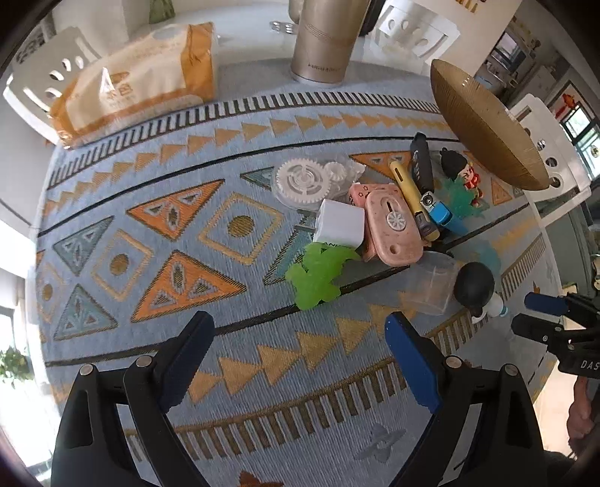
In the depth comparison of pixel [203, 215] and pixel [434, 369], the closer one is pixel [434, 369].
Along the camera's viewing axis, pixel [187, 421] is 0.107 m out.
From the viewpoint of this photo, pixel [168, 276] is 0.138 m away.
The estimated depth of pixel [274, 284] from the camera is 0.148 m.
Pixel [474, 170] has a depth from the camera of 0.233 m.
